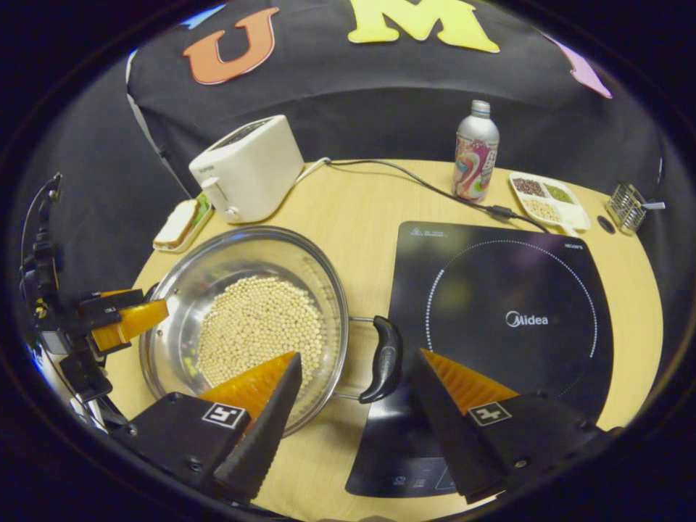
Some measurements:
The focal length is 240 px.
Question: what is distance of the cooktop seen at 503,290 to the camera
[cm] Number only.
Answer: 19.8

Question: Camera distance of the spot at 486,169, in cm? Number only.
Answer: 29.2

Question: Let me know the depth of the spot at 357,230. [cm] Number only.
Answer: 35.4

Question: Please give distance of the spot at 503,353 from the cooktop seen at 503,290. [cm] Number only.
Answer: 7.4

Question: Which sits closer to the camera, the spot at 503,353 or the spot at 370,344, in this frame?
Answer: spot at 503,353

Question: How much further from the camera does the spot at 270,215 appear to be than the spot at 260,358, in cm? Number only.
Answer: 20.2

Question: Quick one: depth of the spot at 367,208, in cm? Number only.
Answer: 38.6

